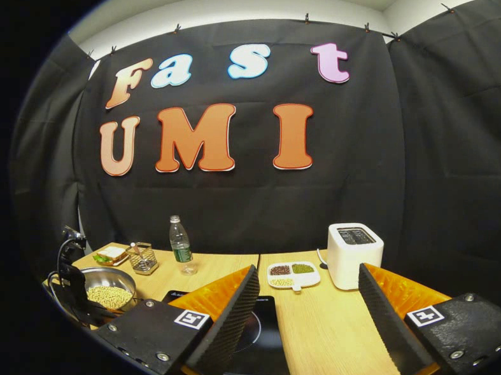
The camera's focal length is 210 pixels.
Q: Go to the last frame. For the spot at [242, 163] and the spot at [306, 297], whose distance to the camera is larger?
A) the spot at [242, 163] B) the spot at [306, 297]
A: A)
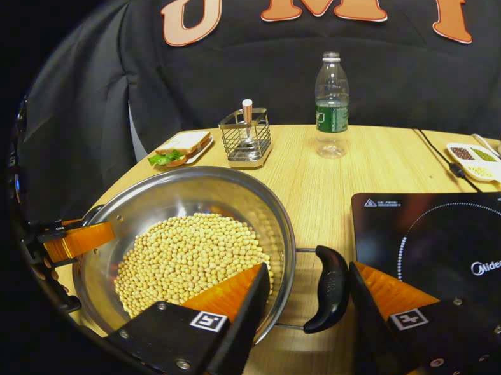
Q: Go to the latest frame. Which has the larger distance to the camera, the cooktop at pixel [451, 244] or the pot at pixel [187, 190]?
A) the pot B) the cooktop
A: A)
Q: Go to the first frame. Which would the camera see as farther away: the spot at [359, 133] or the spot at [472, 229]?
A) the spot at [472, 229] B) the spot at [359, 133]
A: B)
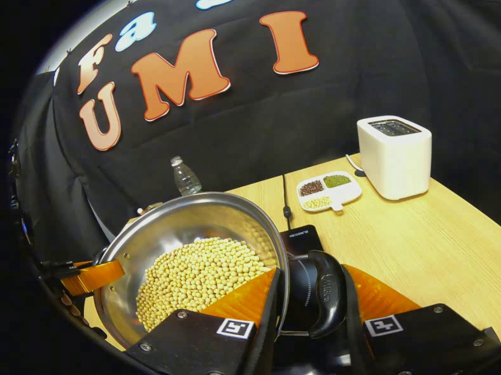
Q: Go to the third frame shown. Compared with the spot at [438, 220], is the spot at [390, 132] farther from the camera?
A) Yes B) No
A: A)
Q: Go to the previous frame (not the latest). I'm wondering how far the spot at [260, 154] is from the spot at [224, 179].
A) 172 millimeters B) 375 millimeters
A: A)
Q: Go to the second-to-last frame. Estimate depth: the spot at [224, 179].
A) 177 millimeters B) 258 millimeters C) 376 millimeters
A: B)
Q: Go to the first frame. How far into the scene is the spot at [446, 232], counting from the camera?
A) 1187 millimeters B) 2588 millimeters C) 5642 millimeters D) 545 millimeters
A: D)
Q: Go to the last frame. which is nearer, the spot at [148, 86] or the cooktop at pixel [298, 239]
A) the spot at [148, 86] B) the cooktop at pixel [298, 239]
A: B)
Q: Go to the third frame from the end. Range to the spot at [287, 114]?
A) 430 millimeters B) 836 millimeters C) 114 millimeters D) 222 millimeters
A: B)
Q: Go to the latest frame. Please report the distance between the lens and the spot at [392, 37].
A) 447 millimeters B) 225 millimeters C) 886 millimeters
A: A)
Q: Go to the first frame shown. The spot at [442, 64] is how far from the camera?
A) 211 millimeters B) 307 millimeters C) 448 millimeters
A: C)
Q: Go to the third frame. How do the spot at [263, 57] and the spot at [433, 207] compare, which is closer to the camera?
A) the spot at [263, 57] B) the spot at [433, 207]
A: B)
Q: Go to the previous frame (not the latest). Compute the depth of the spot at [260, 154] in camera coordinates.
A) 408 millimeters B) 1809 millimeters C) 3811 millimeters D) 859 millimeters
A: A)
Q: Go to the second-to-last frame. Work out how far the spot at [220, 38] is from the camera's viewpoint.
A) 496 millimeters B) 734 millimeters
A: A)
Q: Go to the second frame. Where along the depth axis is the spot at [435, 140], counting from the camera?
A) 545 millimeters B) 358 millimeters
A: B)
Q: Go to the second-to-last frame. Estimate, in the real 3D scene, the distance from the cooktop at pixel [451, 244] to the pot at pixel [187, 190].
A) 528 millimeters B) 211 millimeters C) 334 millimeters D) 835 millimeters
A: C)
